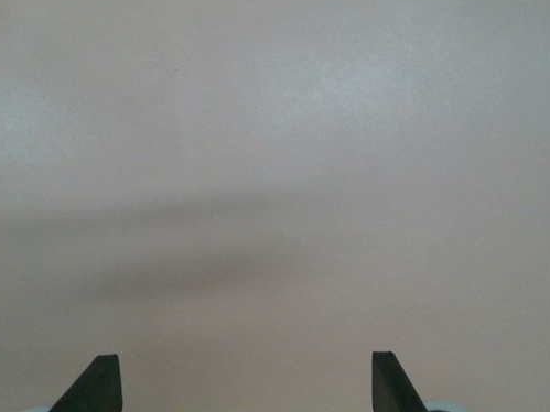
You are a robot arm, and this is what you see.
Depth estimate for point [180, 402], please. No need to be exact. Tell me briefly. Its depth is about 69 cm.
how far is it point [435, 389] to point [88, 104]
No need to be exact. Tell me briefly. 68 cm or so.
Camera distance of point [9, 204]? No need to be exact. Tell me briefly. Roughly 63 cm.
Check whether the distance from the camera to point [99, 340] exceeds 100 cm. no
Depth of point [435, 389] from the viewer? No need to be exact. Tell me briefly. It's about 68 cm away.
